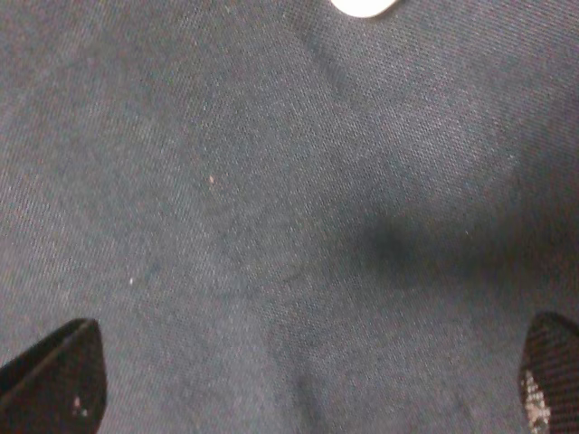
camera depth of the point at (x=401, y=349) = 301 millimeters
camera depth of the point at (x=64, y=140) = 283 millimeters
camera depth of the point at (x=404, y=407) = 307 millimeters
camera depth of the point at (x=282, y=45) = 272 millimeters
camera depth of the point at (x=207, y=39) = 272 millimeters
